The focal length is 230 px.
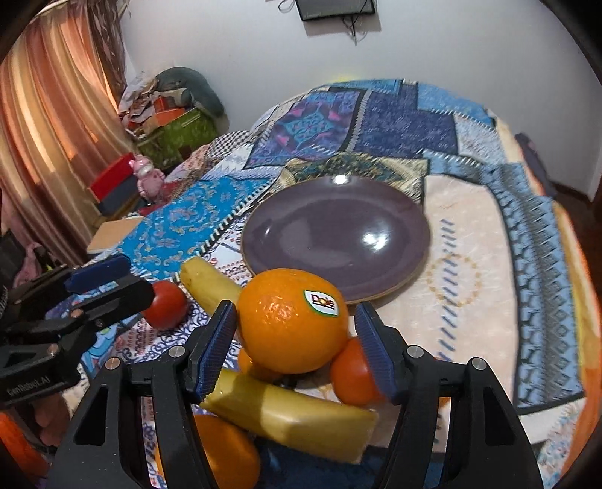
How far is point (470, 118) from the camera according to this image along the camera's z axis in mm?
330

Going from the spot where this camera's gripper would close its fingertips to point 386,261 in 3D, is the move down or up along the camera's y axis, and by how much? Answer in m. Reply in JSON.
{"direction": "up", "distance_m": 0.026}

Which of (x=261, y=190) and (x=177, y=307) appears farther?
(x=261, y=190)

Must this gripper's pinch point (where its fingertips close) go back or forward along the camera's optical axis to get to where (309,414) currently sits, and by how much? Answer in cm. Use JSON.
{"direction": "back", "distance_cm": 3.0}

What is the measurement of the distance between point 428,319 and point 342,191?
0.185 metres

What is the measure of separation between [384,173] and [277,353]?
0.303 meters

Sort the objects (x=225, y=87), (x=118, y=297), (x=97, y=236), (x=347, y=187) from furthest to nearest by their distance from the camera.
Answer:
(x=225, y=87) → (x=97, y=236) → (x=347, y=187) → (x=118, y=297)

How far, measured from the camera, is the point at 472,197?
20.8 cm

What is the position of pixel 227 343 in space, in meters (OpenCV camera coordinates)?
(-0.031, 0.043, 0.098)

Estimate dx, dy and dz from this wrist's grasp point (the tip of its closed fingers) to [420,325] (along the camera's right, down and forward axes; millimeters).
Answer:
(94, 21, 22)

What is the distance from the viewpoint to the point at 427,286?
172 millimetres

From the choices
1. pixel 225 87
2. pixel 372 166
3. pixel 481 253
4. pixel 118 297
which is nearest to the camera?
pixel 118 297

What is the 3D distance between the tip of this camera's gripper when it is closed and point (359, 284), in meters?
0.076

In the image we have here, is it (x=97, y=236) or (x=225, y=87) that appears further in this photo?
(x=225, y=87)

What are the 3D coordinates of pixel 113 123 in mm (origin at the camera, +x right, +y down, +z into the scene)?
(-1294, -906, 1102)

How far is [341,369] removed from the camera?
0.391 feet

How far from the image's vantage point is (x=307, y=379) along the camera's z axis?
5.72 inches

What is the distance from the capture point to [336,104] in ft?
1.516

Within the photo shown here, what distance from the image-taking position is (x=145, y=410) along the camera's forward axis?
0.406 ft

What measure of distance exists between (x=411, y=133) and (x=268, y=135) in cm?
30.2

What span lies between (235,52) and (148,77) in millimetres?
818

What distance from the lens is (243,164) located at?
0.468 metres

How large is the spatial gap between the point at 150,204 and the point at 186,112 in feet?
2.715

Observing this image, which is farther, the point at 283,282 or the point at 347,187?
the point at 347,187

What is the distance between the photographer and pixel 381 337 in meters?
0.085

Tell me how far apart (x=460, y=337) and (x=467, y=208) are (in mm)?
145

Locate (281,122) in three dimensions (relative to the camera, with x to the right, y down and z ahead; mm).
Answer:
(-29, -294, 480)
